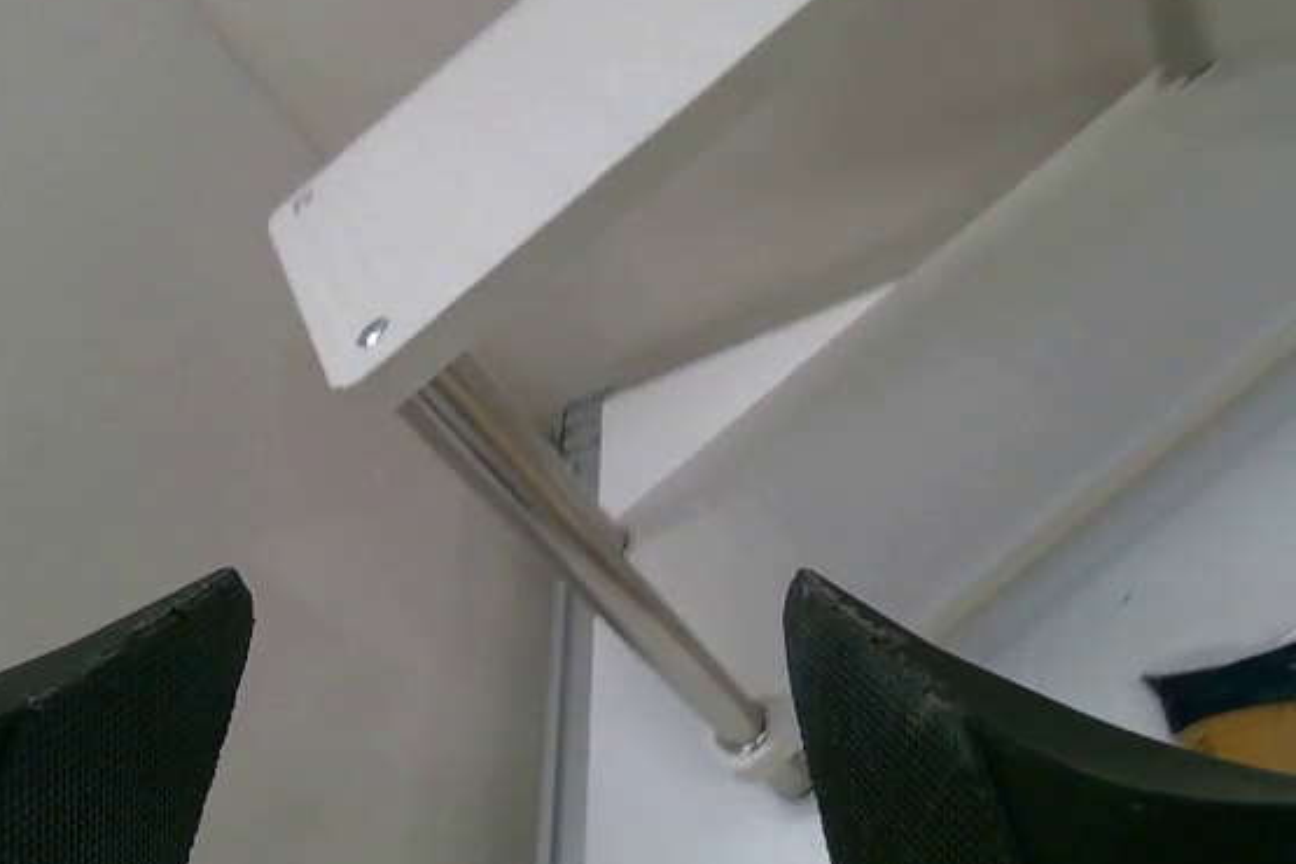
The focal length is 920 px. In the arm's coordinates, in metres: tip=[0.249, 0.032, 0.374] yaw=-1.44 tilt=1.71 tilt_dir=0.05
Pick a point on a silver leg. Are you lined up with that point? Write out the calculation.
Silver leg: at (463, 412)
Spot straight below the gripper: below the image
Gap right in the image ~ -0.055 m
Gap up in the image ~ 0.135 m
Image right, in the arm's axes = (cos(yaw), sin(yaw)) = (cos(-1.44), sin(-1.44)) = (0.130, -0.991)
Image up, in the arm's axes = (-sin(yaw), cos(yaw)) = (0.991, 0.130)
Move = gap right * image right + gap up * image up = -0.055 * (0.130, -0.991) + 0.135 * (0.991, 0.130) = (0.127, 0.072) m
Goal = tip + move = (0.249, 0.032) + (0.127, 0.072) = (0.376, 0.104) m
Distance to move = sqrt(0.127**2 + 0.072**2) = 0.146 m
Lined up (within 0.02 m)? 0.146 >= 0.02, so no
